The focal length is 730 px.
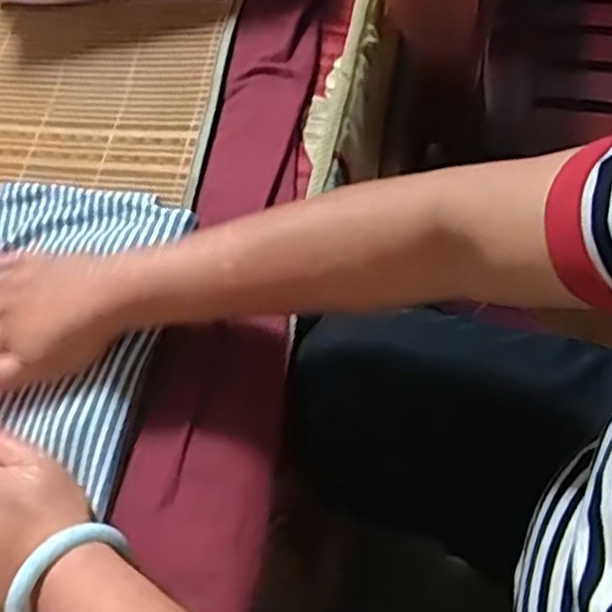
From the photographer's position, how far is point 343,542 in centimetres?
59.1

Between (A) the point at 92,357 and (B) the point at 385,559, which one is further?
(B) the point at 385,559

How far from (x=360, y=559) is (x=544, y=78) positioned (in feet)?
1.599

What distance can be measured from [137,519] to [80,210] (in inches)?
9.12

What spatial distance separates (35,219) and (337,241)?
0.884 ft

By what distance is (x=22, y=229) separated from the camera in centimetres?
58.1

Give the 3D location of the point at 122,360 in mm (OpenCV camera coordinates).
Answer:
(-120, 35, 502)

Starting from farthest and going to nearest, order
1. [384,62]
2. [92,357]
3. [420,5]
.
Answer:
[384,62]
[420,5]
[92,357]

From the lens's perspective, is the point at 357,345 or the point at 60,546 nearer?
the point at 60,546

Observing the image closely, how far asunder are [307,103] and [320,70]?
0.043 m

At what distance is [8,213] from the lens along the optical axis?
1.919 feet

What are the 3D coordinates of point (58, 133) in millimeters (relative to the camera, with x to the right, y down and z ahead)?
(-211, -148, 640)

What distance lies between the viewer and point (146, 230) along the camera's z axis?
0.543 metres

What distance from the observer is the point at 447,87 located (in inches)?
26.70

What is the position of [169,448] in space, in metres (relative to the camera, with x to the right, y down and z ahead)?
(-0.087, 0.091, 0.490)

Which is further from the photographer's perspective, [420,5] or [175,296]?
[420,5]

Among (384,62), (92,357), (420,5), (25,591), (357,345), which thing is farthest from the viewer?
(384,62)

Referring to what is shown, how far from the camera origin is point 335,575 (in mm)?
588

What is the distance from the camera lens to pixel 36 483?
0.471m

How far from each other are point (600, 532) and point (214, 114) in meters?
0.436

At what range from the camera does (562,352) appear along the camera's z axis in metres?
0.539

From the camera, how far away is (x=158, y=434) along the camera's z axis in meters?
0.491

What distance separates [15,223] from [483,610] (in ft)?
1.522
